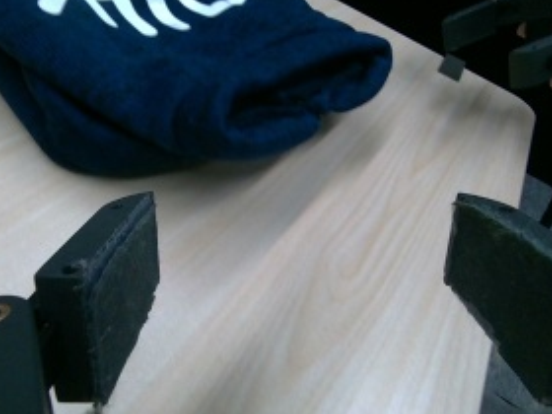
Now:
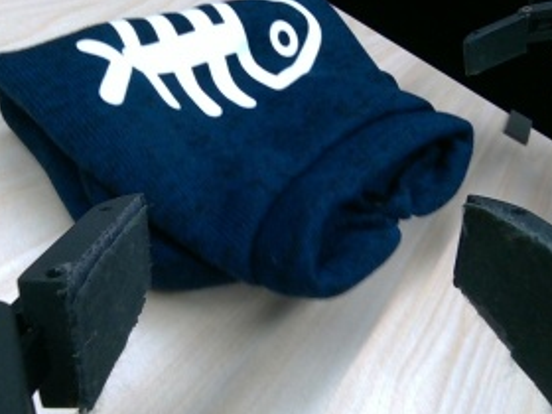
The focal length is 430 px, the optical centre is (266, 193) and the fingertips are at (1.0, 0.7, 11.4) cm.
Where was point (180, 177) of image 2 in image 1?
[112, 68]
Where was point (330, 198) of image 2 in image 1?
[243, 76]
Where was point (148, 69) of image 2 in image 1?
out of view
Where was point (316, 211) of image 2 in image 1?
[228, 83]
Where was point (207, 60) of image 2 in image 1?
out of view
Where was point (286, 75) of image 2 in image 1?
[218, 5]
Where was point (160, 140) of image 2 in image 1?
[96, 44]
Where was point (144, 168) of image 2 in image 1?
[79, 60]
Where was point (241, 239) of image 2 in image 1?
[164, 111]
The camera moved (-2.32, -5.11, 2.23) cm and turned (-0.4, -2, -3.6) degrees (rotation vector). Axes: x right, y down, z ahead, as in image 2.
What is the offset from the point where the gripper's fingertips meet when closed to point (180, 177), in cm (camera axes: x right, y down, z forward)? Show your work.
Match in image 1: (112, 68)
Lens distortion: small
Without the rotation = (112, 68) rotated by (0.4, 2, 3.6) degrees = (137, 57)
Parallax in y = 57 - 177 = -120 px
Pixels from centre = 57 - 193 = -136 px
Depth = (focal length * move down - pixels from centre * move ahead) / parallax = (430 * (-5.11) - (-136) * 2.23) / (-120) = (-2197.3 - (-303.28)) / (-120) = -1894.02 / (-120) = 15.8 cm
Right of the camera = (x - centre x) * depth / focal length = (180 - 266) * 15.8 / 430 = -3.2 cm
Down from the camera = (y - centre y) * depth / focal length = (177 - 193) * 15.8 / 430 = -0.6 cm
From the fingertips = (right, down, depth) - fingertips = (-3.2, -0.6, 15.8) - (1.0, 0.7, 11.4) = (-4.2, -1.3, 4.4) cm
Between the fingers? no
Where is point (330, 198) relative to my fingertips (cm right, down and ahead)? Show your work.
Match in image 1: (243, 76)
Lens distortion: small
Without the rotation = (243, 76) rotated by (0.4, 2, 3.6) degrees = (265, 72)
Parallax in y = 72 - 198 = -126 px
Pixels from centre = 72 - 193 = -121 px
Depth = (focal length * move down - pixels from centre * move ahead) / parallax = (430 * (-5.11) - (-121) * 2.23) / (-126) = (-2197.3 - (-269.83)) / (-126) = -1927.47 / (-126) = 15.3 cm
Right of the camera = (x - centre x) * depth / focal length = (330 - 266) * 15.3 / 430 = 2.3 cm
Down from the camera = (y - centre y) * depth / focal length = (198 - 193) * 15.3 / 430 = 0.2 cm
From the fingertips = (right, down, depth) - fingertips = (2.3, 0.2, 15.3) - (1.0, 0.7, 11.4) = (1.3, -0.5, 3.9) cm
Between the fingers? no
